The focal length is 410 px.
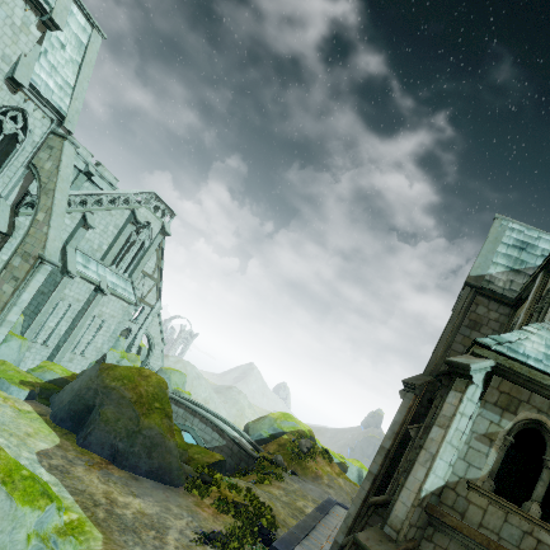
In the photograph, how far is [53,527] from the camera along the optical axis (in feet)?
31.2

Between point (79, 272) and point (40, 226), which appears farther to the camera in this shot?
point (79, 272)

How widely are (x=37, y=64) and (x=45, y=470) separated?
19.2 m

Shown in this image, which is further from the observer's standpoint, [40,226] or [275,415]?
[275,415]

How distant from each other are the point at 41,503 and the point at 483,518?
9683 millimetres

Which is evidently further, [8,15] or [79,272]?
[79,272]

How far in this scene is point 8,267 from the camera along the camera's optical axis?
20.2m

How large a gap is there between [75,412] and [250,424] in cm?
2304

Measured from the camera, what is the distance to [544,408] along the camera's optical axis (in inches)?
318

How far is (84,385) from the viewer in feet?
57.9

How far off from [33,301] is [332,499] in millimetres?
23914

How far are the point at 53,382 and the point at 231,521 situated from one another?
1245cm

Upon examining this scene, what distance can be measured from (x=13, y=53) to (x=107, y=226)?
11128 millimetres

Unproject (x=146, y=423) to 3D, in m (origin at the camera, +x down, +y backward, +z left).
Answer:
(6.40, -16.97, 5.41)

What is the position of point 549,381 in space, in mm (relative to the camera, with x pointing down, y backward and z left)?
(2245, -7984, -5714)

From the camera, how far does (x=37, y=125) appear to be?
2252 centimetres

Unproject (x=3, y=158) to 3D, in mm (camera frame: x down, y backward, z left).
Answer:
(-6192, -23836, 14807)

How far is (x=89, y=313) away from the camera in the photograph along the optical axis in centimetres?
2859

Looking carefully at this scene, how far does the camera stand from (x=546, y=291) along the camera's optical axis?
13.3m

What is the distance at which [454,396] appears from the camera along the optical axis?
334 inches

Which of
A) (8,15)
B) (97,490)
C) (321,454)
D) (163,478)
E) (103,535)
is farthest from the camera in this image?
(321,454)

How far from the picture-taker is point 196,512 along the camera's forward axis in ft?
50.0

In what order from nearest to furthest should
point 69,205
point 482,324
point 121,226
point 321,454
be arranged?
1. point 482,324
2. point 69,205
3. point 121,226
4. point 321,454
